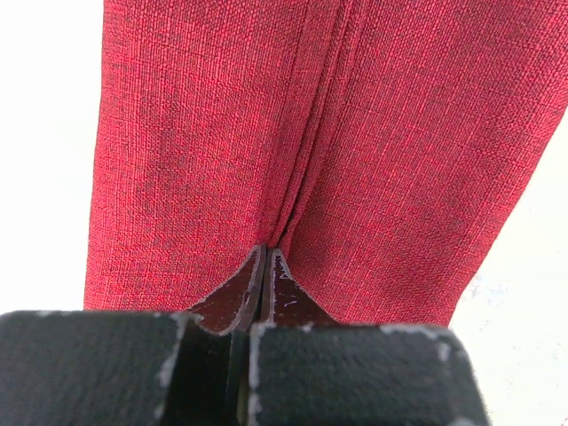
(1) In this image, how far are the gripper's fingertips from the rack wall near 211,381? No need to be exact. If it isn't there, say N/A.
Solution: N/A
